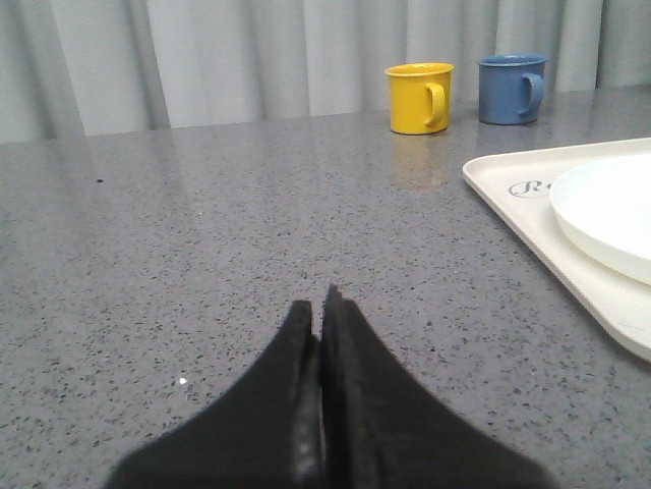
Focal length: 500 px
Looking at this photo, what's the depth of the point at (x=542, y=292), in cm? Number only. 26
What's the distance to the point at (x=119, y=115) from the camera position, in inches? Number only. 27
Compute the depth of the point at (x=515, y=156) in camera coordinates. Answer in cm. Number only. 43
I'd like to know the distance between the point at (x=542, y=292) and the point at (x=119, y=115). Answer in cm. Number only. 62
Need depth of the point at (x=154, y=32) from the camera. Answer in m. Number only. 0.66
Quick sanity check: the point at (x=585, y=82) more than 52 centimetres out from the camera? Yes.
